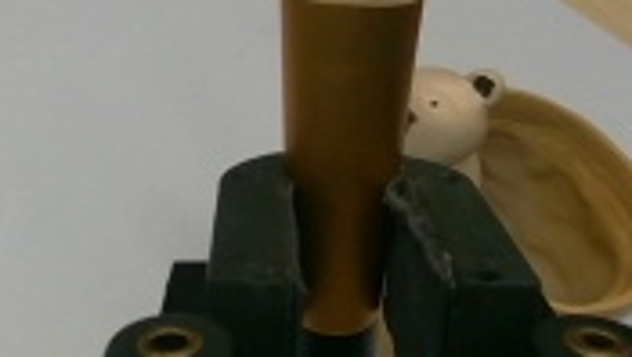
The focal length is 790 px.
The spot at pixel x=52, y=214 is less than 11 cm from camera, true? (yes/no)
no

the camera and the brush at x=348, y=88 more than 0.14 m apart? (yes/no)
no

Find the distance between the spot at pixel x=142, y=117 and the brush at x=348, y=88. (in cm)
approx 24.1 cm

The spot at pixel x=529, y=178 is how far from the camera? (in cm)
Its depth is about 25.3 cm.

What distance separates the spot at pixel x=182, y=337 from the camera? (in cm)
The spot at pixel x=182, y=337 sits about 6.8 cm away.

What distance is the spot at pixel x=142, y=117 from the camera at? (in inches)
It's about 12.2 in away.

